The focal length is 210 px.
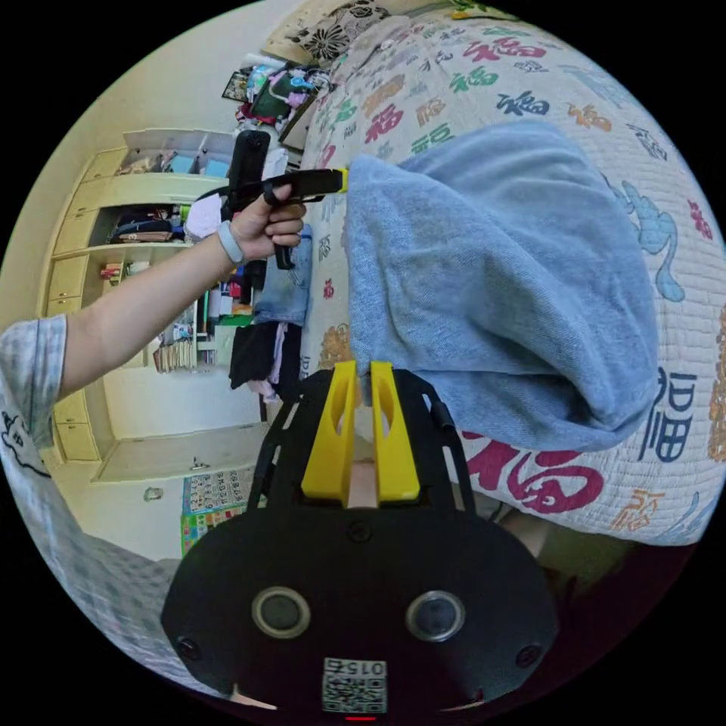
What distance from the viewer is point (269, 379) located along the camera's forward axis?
58.4cm

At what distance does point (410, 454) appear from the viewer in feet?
0.233

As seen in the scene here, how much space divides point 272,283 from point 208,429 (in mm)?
2596

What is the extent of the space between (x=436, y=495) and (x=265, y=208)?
29.7 centimetres

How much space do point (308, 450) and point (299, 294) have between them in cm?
51.9

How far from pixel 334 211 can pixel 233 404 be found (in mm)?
2730

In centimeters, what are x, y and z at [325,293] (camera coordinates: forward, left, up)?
(47.3, 9.5, 17.3)

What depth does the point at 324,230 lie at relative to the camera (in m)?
0.463

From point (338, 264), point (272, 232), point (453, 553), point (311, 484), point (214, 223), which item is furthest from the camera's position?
point (214, 223)

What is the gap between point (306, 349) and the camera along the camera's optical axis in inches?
22.00

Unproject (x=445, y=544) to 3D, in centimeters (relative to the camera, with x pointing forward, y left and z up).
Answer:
(4.1, -2.0, -4.4)

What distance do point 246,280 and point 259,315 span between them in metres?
1.923

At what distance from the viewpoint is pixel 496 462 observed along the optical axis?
20.8 cm

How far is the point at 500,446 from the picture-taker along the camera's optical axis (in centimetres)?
20.4

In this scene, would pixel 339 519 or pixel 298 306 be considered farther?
pixel 298 306

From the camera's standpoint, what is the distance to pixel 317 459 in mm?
68

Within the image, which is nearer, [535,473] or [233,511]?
[535,473]

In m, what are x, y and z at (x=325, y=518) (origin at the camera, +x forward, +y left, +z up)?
(0.047, 0.011, -0.039)

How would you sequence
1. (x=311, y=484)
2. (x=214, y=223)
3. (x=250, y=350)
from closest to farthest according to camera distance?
(x=311, y=484)
(x=250, y=350)
(x=214, y=223)

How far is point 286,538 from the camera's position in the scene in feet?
0.138

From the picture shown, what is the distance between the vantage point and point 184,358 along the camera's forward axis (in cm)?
164.4

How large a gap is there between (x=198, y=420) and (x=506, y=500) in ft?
9.858

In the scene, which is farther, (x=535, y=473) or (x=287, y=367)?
(x=287, y=367)
